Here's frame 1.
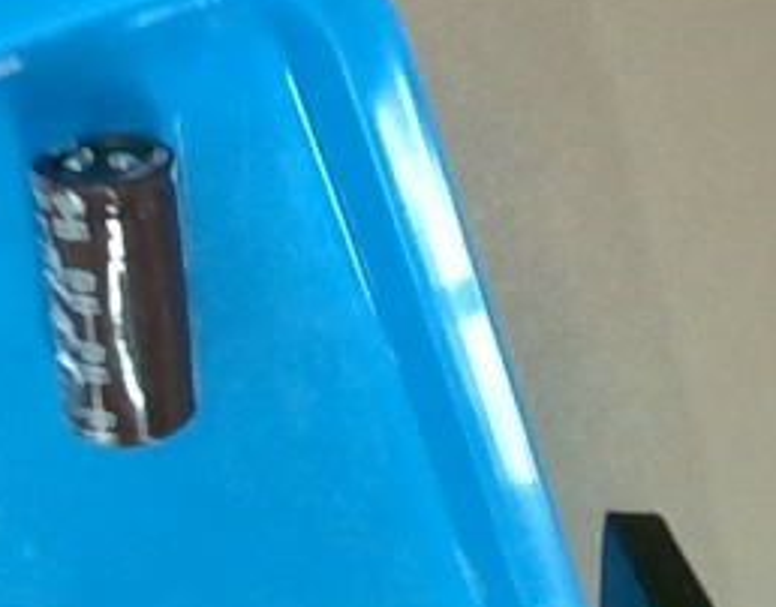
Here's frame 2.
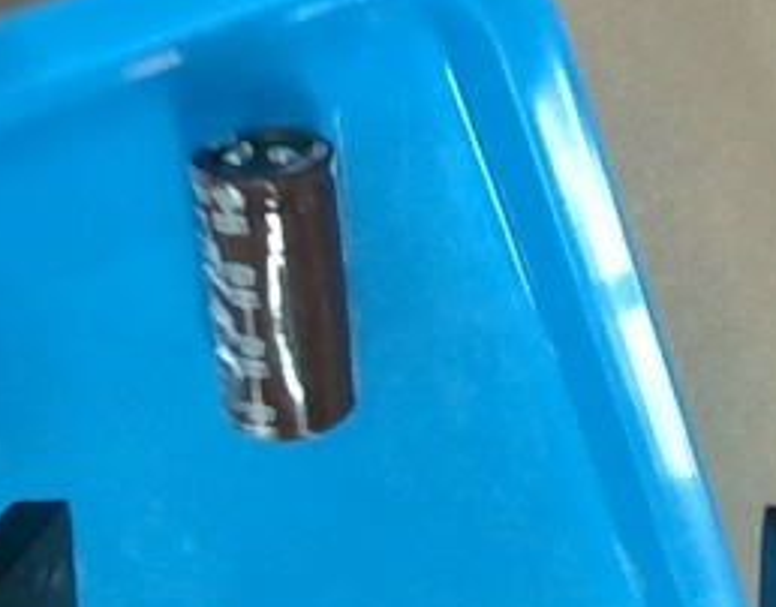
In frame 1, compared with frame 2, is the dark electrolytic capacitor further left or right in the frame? Left
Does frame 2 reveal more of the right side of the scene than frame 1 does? No
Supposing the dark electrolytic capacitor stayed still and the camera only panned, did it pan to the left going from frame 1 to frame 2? Yes
